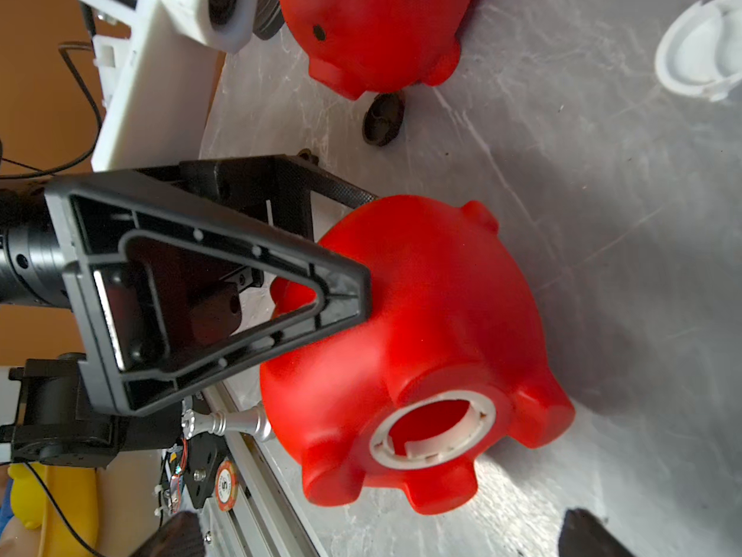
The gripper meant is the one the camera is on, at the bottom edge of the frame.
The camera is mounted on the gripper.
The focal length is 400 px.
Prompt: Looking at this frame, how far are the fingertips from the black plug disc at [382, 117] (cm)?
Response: 24.6

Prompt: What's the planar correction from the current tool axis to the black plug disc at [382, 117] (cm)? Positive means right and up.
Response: -0.1, 7.4

